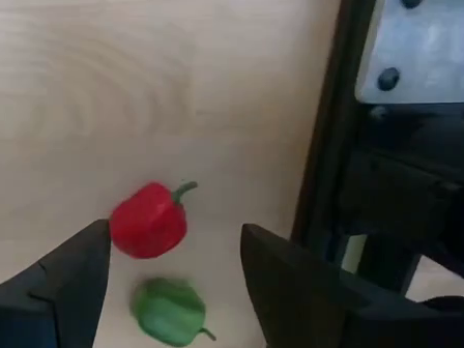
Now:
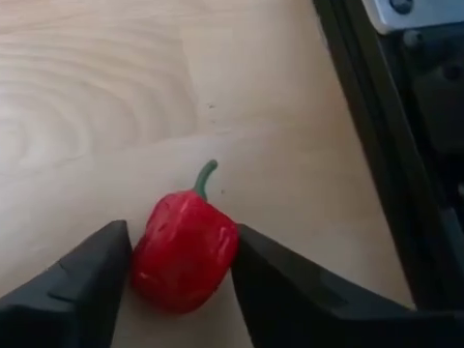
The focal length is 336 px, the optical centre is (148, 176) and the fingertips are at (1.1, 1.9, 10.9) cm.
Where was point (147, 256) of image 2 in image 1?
[127, 223]
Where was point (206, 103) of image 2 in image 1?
[196, 109]
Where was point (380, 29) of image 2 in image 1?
[357, 97]
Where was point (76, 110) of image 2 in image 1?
[88, 96]
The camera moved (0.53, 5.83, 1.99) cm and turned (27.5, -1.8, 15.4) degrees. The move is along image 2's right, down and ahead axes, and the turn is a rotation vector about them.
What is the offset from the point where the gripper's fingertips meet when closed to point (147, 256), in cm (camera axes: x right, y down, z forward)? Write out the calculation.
In image 1: (127, 223)
Lens distortion: small
Without the rotation = (127, 223) rotated by (-27.5, 1.8, -15.4) degrees = (175, 417)
Parallax in y = 417 - 256 = 161 px
Pixels from centre = 417 - 176 = 241 px
Depth = (focal length * move down - pixels from centre * move ahead) / parallax = (336 * 5.83 - 241 * 1.99) / 161 = (1958.88 - 479.59) / 161 = 1479.29 / 161 = 9.2 cm
Right of the camera = (x - centre x) * depth / focal length = (147 - 148) * 9.2 / 336 = 0.0 cm
Down from the camera = (y - centre y) * depth / focal length = (256 - 176) * 9.2 / 336 = 2.2 cm
Offset = (right, down, depth) - fingertips = (0.0, 2.2, 9.2) - (1.1, 1.9, 10.9) = (-1.1, 0.3, -1.7) cm
Between the fingers? yes
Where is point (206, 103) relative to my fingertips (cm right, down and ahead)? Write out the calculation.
In image 1: (196, 109)
Lens distortion: small
Without the rotation = (196, 109) rotated by (-27.5, 1.8, -15.4) degrees = (210, 259)
Parallax in y = 259 - 103 = 156 px
Pixels from centre = 259 - 176 = 83 px
Depth = (focal length * move down - pixels from centre * move ahead) / parallax = (336 * 5.83 - 83 * 1.99) / 156 = (1958.88 - 165.17) / 156 = 1793.71 / 156 = 11.5 cm
Right of the camera = (x - centre x) * depth / focal length = (206 - 148) * 11.5 / 336 = 2.0 cm
Down from the camera = (y - centre y) * depth / focal length = (103 - 176) * 11.5 / 336 = -2.5 cm
Offset = (right, down, depth) - fingertips = (2.0, -2.5, 11.5) - (1.1, 1.9, 10.9) = (0.9, -4.4, 0.6) cm
Between the fingers? no
